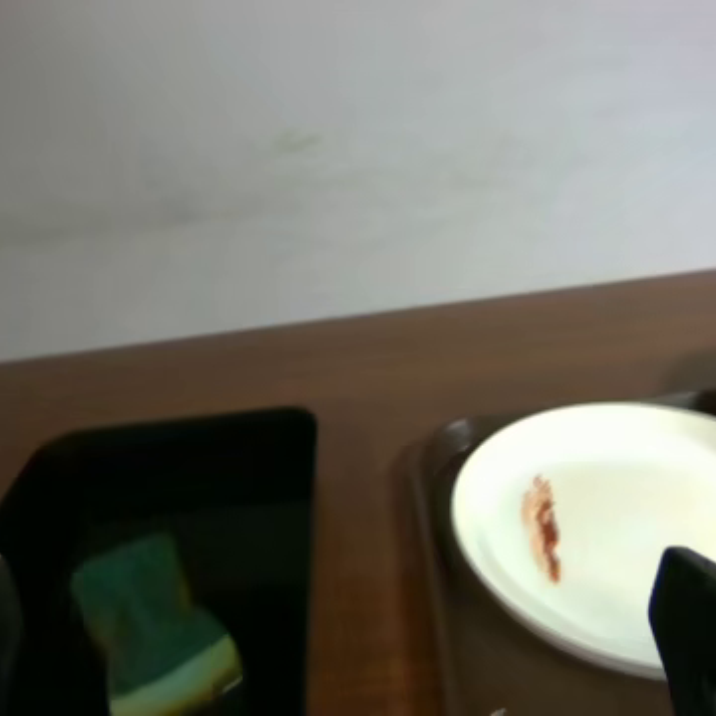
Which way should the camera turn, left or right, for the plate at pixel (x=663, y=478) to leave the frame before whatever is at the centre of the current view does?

left

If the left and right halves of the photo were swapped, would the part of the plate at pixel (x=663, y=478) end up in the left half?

yes

